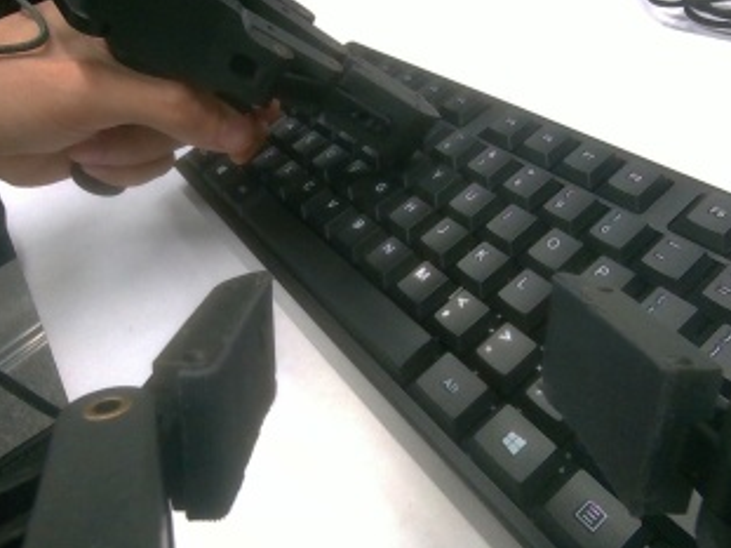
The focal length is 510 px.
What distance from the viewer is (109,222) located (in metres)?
0.279

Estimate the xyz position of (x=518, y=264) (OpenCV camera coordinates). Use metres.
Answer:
(0.052, -0.003, 0.174)

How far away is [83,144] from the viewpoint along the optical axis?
0.627 feet

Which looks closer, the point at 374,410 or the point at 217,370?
the point at 217,370

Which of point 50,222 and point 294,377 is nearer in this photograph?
point 294,377

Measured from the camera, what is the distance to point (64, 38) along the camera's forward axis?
6.73 inches

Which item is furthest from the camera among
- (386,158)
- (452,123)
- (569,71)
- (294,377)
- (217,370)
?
(569,71)

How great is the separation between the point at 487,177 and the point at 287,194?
3.44 inches

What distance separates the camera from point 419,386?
0.152 metres

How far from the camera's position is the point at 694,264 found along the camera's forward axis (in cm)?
15.1

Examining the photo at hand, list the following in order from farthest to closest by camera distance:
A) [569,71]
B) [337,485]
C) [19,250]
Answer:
[19,250] > [569,71] > [337,485]

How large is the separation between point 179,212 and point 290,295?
98 millimetres

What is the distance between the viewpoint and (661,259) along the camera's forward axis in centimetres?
15.5

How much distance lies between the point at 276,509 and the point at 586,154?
165mm

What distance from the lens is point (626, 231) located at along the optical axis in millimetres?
165

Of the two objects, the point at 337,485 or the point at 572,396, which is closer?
the point at 572,396

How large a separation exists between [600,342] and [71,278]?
0.258m

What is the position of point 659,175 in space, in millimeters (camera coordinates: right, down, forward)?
(101, -34, 175)

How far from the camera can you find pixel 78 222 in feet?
0.940

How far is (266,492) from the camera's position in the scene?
160mm

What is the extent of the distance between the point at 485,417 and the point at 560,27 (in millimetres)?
234

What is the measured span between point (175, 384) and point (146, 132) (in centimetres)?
16.0

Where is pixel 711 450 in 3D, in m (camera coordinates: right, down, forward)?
(0.044, 0.022, 0.064)
